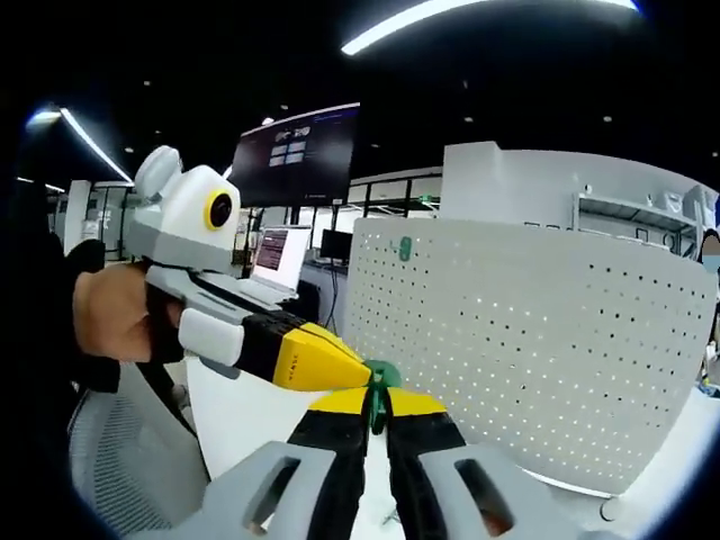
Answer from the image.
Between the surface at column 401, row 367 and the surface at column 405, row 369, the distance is 11 millimetres.
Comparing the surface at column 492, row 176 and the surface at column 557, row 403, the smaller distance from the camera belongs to the surface at column 557, row 403.
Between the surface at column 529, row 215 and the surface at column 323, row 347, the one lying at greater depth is the surface at column 529, row 215.
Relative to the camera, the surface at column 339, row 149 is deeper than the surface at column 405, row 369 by 211 millimetres.
